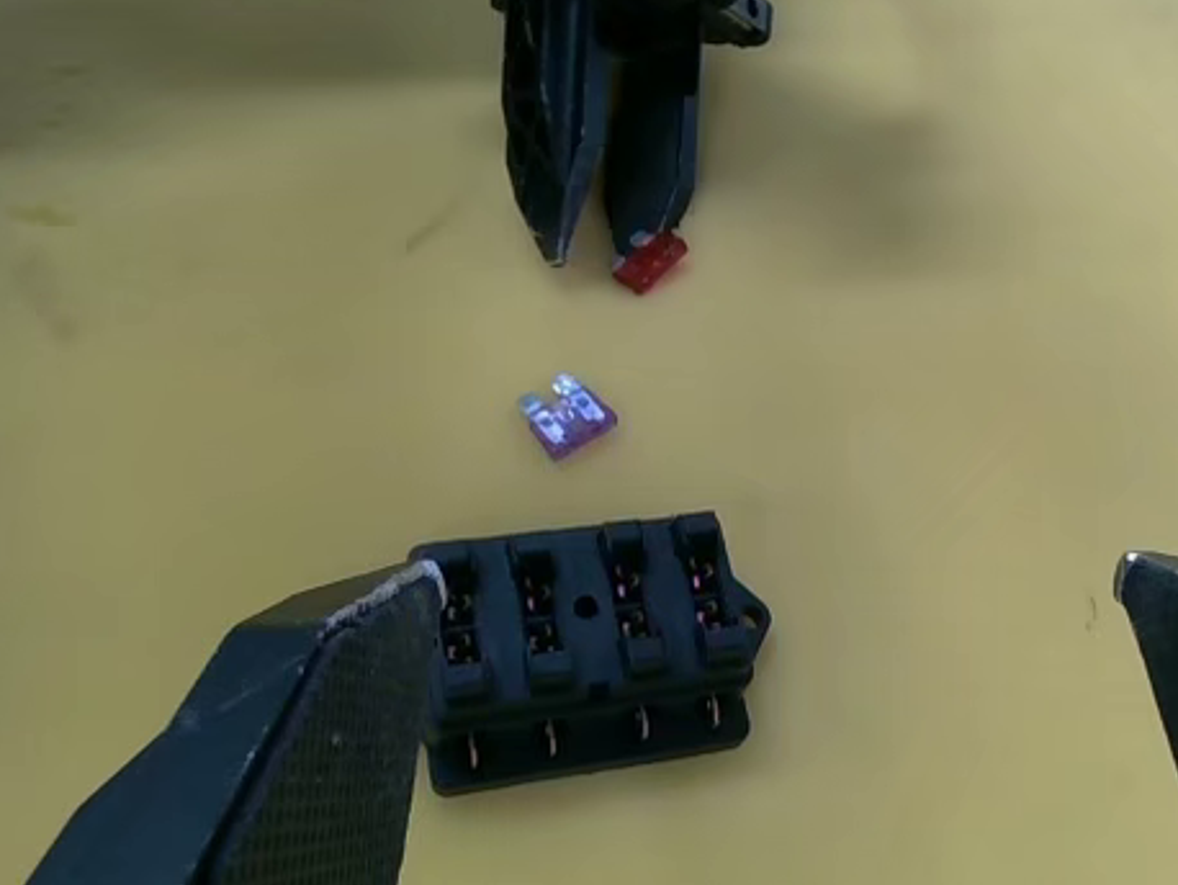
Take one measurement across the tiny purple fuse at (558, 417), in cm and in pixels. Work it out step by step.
Actual span ≈ 1.8 cm
Endpoints: (533, 434), (594, 396)
Span in pixels = sqrt((594 - 533)^2 + (434 - 396)^2) = 72 px
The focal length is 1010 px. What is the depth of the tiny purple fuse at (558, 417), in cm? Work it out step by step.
Distance = focal length * actual span / span in pixels = 1010 * 1.8 / 72 = 25.2 cm
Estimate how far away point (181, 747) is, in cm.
6.4
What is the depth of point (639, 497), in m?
0.24
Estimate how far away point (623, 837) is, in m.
0.20
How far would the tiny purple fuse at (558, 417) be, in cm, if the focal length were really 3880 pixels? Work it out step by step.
Distance = focal length * actual span / span in pixels = 3880 * 1.8 / 72 = 97.0 cm
